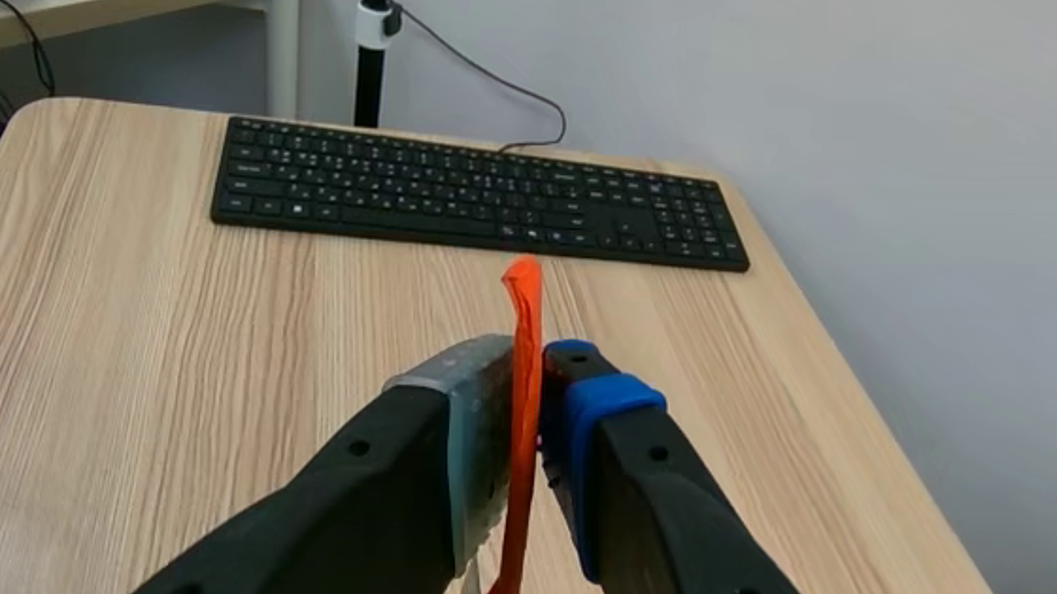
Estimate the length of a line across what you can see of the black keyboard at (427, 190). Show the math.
Actual size: about 40.3 cm
Edge pixels: (221, 169), (732, 223)
Size in the image = sqrt((732 - 221)^2 + (223 - 169)^2) = 514 px
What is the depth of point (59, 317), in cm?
40.8
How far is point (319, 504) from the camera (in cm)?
7.5
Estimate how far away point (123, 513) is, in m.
0.343
